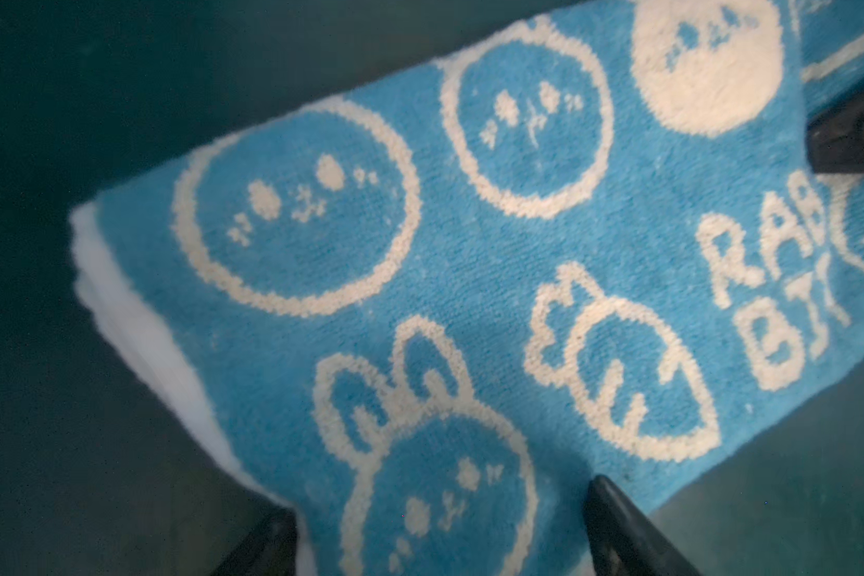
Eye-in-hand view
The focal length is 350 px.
Q: State the lateral offset of the blue rabbit towel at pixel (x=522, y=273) with respect to the gripper tips. Round it. Say it as you would aloud.
A: Two centimetres right.
Q: Advance the TCP 4.5 centimetres along its approach direction: would it remain short of the blue rabbit towel? Return a boolean.
A: False
Q: How far above or below the gripper's pointing line is the blue rabbit towel in the wrist camera image? Round it. Say it as you would aloud.
A: Five centimetres up.
